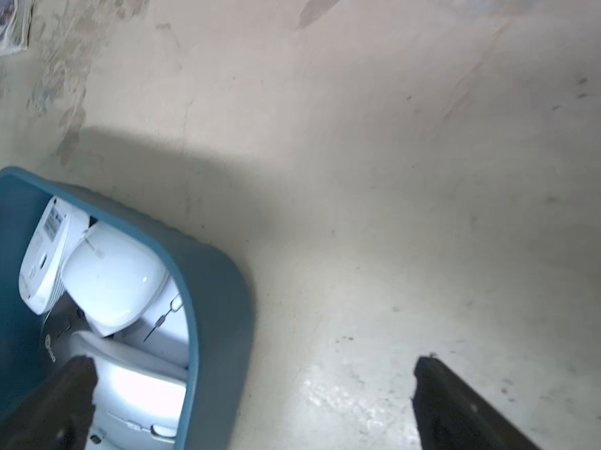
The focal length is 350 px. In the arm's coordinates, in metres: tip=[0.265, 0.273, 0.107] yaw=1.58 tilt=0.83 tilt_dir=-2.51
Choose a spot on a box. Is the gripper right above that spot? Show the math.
Box: pixel (221, 306)
Spot straight below the gripper: (359, 322)
Error right in the image ≈ -0.056 m
Error up in the image ≈ 0.008 m
Image right, in the arm's axes = (cos(yaw), sin(yaw)) = (cos(1.58), sin(1.58)) = (-0.009, 1.000)
Image up, in the arm's axes = (-sin(yaw), cos(yaw)) = (-1.000, -0.009)
Move = error right * image right + error up * image up = -0.056 * (-0.009, 1.000) + 0.008 * (-1.000, -0.009) = (-0.007, -0.056) m
Target = tip + move = (0.265, 0.273) + (-0.007, -0.056) = (0.258, 0.217) m
Length of the move = sqrt((-0.007)^2 + (-0.056)^2) = 0.056 m
Lined up (within 0.02 m)? 0.056 >= 0.02, so no
